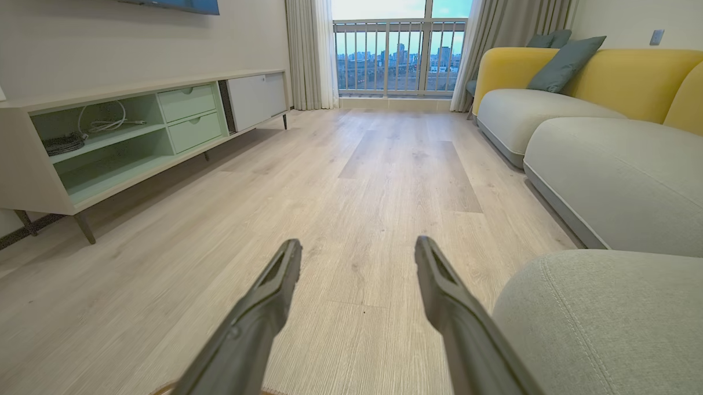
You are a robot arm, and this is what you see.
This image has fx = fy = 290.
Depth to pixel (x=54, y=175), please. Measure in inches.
About 36.2 in.
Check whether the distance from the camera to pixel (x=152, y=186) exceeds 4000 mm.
No.
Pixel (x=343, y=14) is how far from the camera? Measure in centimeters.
About 372.9 cm.
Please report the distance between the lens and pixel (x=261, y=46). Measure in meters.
About 2.876 m.
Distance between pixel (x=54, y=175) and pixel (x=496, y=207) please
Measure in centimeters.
About 169.4 cm.
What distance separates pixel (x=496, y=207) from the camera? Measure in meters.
About 1.327 m.
